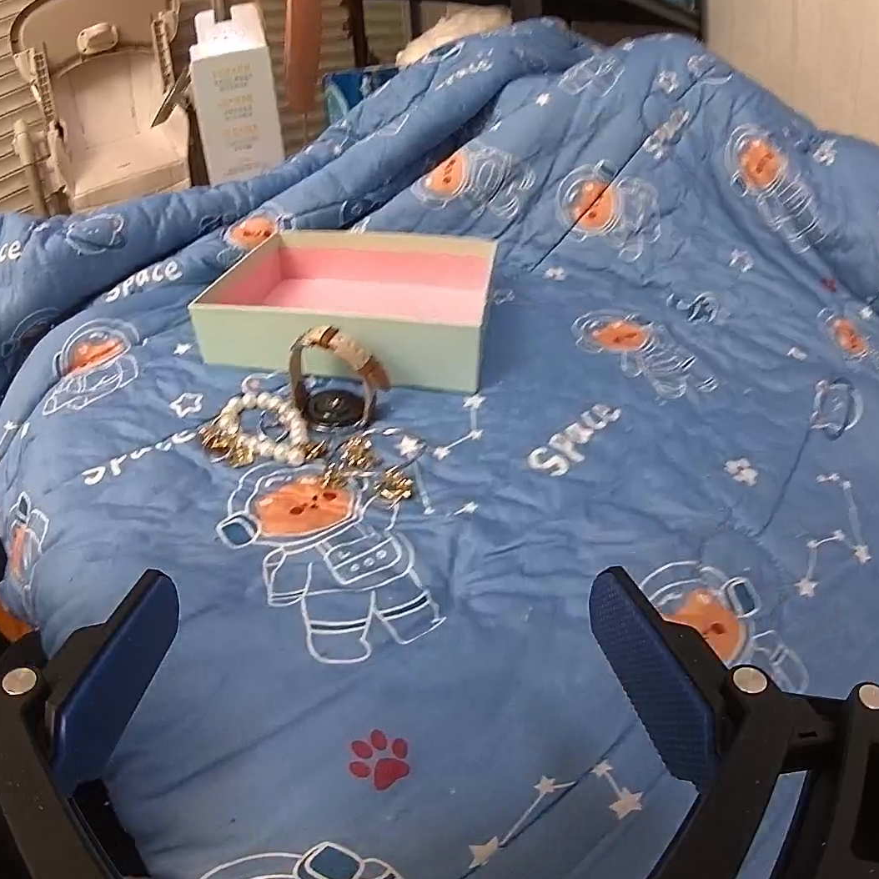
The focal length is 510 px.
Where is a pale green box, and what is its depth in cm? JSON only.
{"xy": [425, 335], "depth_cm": 30.0}
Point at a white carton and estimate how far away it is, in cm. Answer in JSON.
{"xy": [231, 57], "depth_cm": 55.8}
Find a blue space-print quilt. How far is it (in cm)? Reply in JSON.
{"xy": [764, 384], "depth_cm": 29.6}
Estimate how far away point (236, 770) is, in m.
0.143
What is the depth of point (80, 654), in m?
0.070
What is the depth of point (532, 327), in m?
0.371
